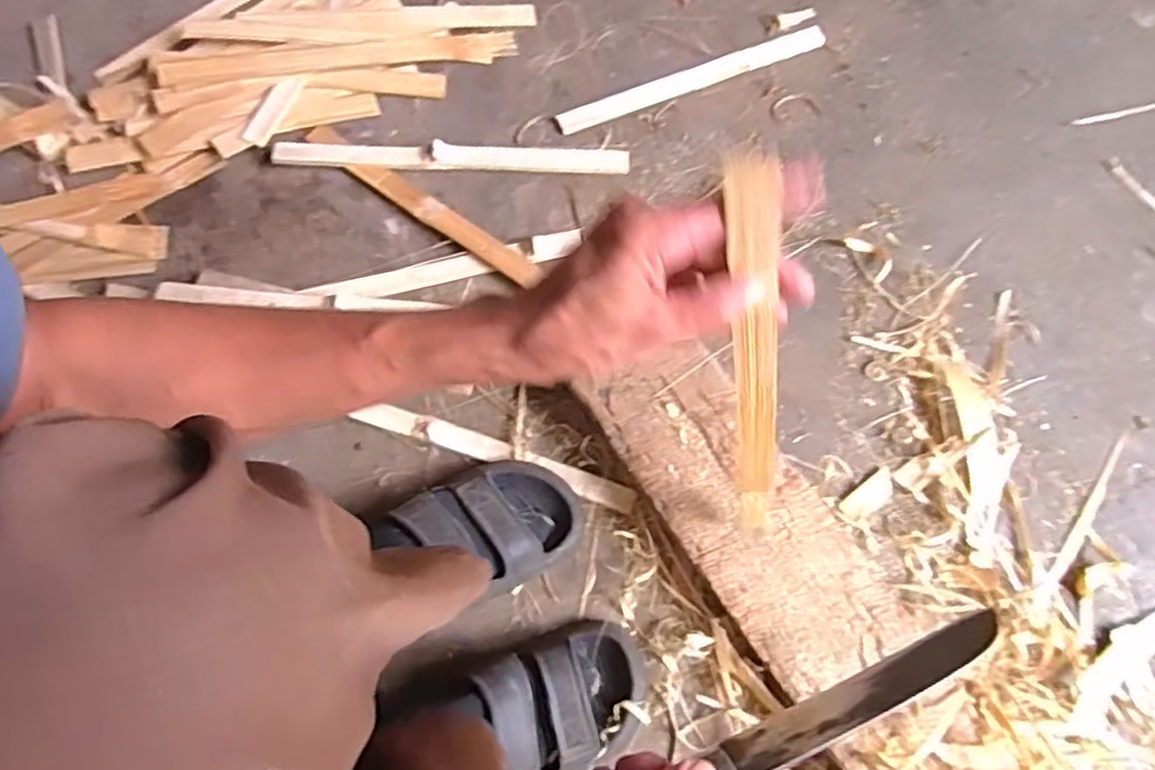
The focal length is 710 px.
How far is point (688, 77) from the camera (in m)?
0.752
